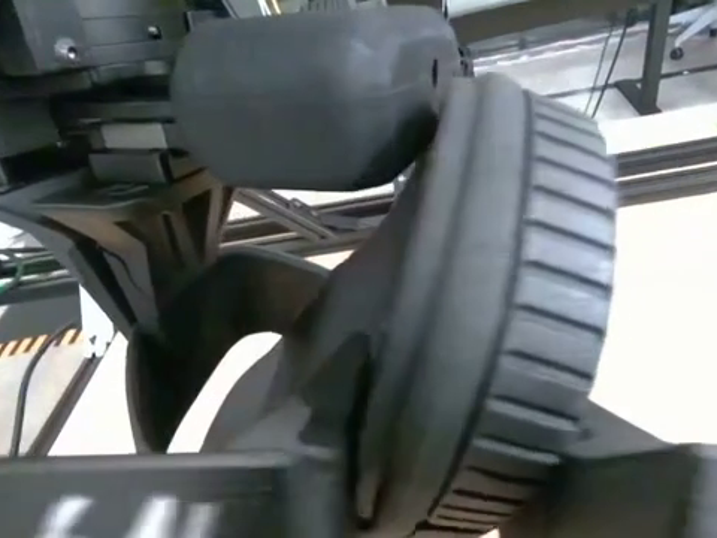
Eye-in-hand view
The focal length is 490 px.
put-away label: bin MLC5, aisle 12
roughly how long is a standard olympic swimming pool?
50 meters
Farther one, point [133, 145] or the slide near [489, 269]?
point [133, 145]
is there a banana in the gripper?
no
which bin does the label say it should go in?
MLC5
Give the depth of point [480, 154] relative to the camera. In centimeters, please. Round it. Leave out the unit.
7
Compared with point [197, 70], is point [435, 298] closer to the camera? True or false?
True.
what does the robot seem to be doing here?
handling a black slide sandal
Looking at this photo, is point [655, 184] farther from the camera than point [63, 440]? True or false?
True.
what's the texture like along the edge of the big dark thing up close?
it has a row of raised ribs with grooves between them.
